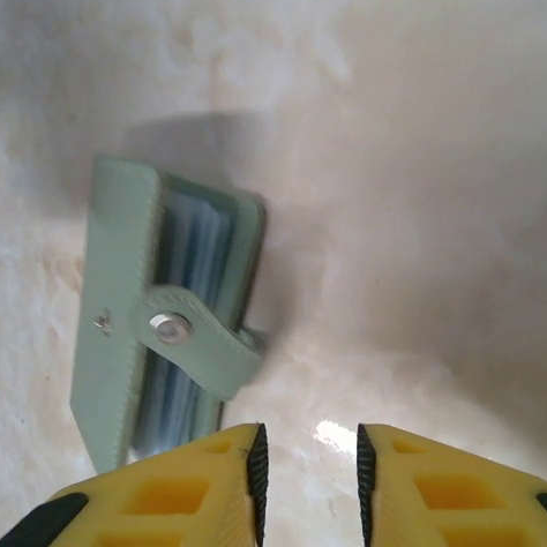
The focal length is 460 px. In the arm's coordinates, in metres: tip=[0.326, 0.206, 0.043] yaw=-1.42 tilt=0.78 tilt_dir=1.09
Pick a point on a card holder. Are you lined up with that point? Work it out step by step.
Card holder: pixel (137, 319)
Where the gripper would land if it went straight down: (389, 408)
Gap right in the picture ≈ -0.051 m
Gap up in the picture ≈ 0.023 m
Picture right, in the arm's axes = (cos(yaw), sin(yaw)) = (cos(-1.42), sin(-1.42)) = (0.150, -0.989)
Picture up, in the arm's axes = (-sin(yaw), cos(yaw)) = (0.989, 0.150)
Move = gap right × picture right + gap up × picture up = -0.051 × (0.150, -0.989) + 0.023 × (0.989, 0.150) = (0.015, 0.054) m
Target = tip + move = (0.326, 0.206) + (0.015, 0.054) = (0.341, 0.260) m
Length of the move = √(0.015² + 0.054²) = 0.056 m
Lined up (within 0.02 m)? 0.056 ≥ 0.02, so no
